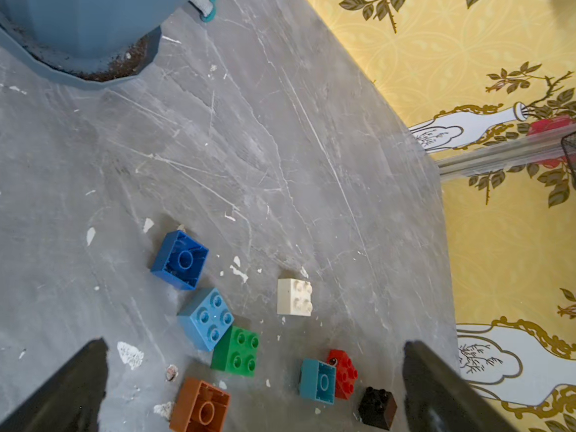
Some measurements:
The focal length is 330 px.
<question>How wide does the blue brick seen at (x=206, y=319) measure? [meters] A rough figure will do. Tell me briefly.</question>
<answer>Measured across, the blue brick seen at (x=206, y=319) comes to 0.04 meters.</answer>
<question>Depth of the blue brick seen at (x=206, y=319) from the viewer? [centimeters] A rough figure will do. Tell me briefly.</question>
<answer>Along the camera's viewing axis, the blue brick seen at (x=206, y=319) is 25 centimeters out.</answer>
